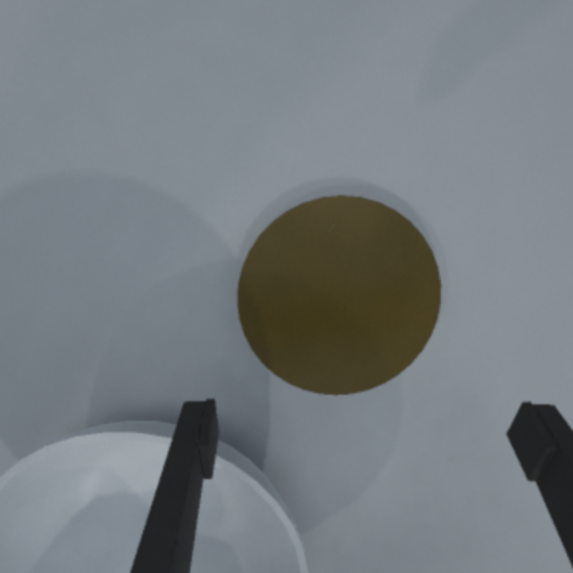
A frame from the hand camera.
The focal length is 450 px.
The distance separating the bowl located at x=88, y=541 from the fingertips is 185 millimetres.
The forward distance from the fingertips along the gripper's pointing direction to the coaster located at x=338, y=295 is 82 millimetres.
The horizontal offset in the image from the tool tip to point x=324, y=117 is 7 millimetres to the left.
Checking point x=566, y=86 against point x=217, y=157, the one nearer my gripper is point x=217, y=157.
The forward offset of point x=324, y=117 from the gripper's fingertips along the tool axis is 113 millimetres.
